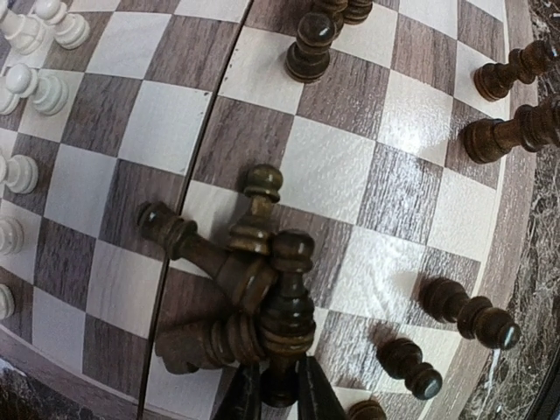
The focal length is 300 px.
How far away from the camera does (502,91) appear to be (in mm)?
92

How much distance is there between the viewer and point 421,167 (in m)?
0.100

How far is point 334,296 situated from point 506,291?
8.2cm

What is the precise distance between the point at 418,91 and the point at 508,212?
0.213ft

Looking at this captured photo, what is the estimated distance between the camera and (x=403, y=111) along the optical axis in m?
0.100

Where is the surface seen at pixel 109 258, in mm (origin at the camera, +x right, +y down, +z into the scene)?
(-59, 17, 98)

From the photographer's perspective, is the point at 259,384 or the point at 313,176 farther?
the point at 313,176

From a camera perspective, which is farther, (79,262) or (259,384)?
(79,262)

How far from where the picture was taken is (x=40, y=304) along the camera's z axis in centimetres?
9.7

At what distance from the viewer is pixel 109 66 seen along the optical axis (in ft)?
0.320

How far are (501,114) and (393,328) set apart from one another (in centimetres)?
10.3

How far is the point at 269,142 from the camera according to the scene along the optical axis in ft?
0.324

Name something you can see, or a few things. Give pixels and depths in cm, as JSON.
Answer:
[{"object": "board", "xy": [332, 167], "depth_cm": 9.9}]

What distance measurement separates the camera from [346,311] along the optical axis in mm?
100

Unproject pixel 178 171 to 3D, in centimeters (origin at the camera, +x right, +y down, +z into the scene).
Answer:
(-3.2, -1.3, 9.8)

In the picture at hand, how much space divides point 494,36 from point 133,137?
0.169 m

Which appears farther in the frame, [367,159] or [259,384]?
[367,159]

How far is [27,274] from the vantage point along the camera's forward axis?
9.7 cm
